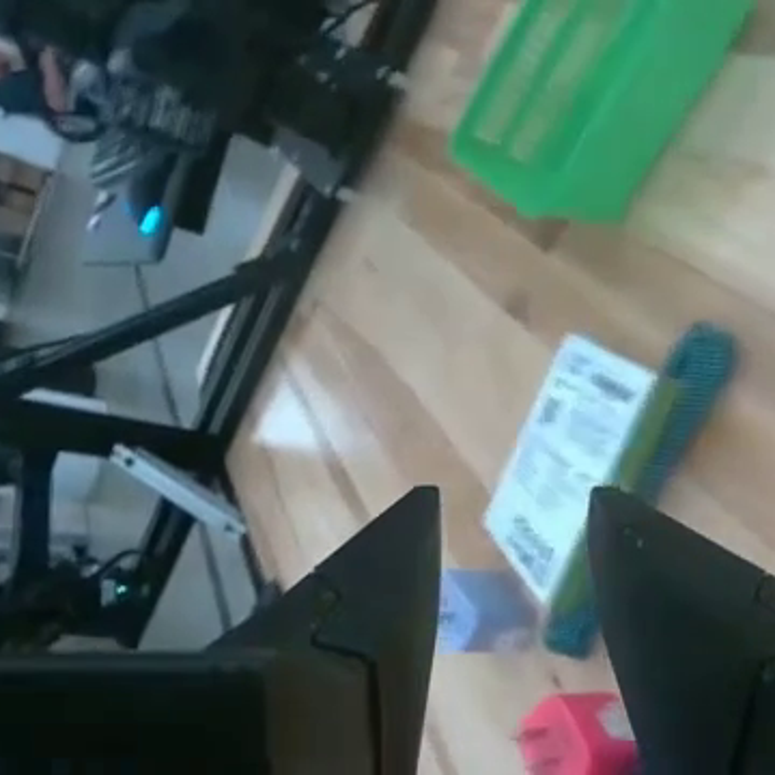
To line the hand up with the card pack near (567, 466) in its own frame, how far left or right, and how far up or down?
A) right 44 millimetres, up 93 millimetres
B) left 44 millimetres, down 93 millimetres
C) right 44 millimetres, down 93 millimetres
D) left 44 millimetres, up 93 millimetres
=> C
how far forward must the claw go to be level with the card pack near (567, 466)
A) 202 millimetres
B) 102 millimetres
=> A
